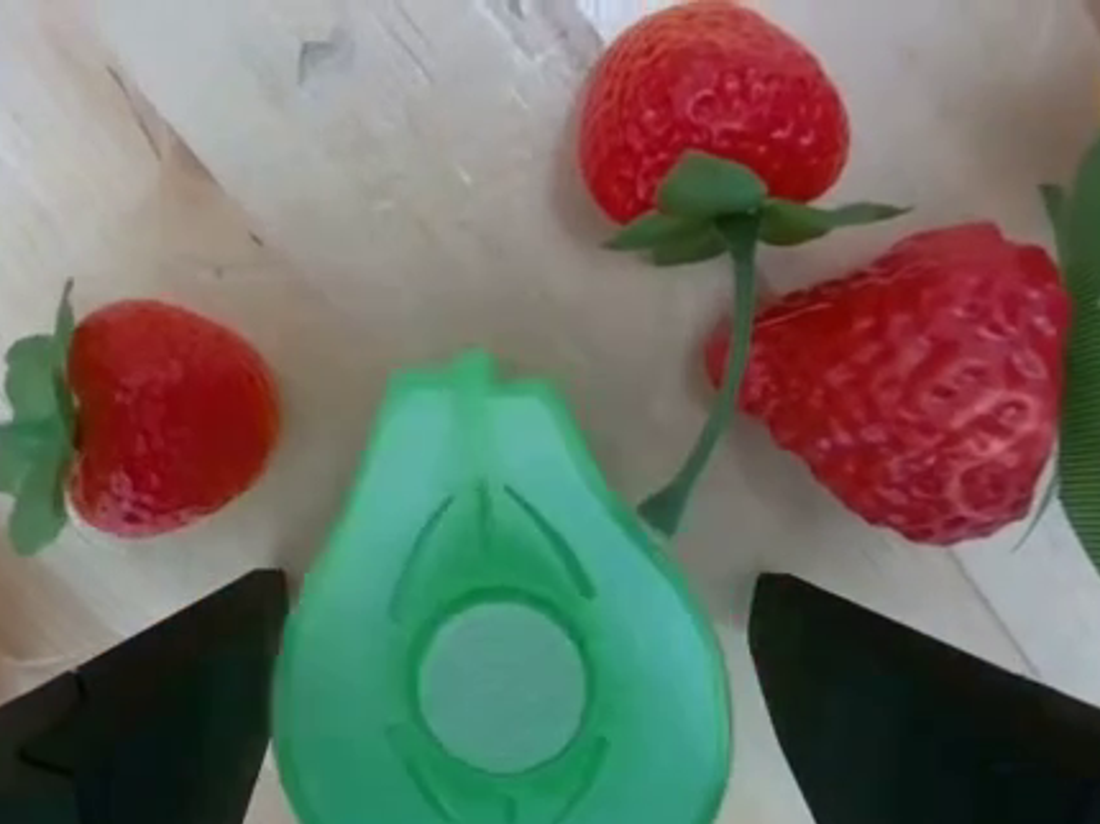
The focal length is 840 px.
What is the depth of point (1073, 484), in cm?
8.1
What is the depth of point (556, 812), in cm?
8.8
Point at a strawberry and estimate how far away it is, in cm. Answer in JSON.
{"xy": [906, 359], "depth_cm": 7.8}
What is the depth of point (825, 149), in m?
0.082
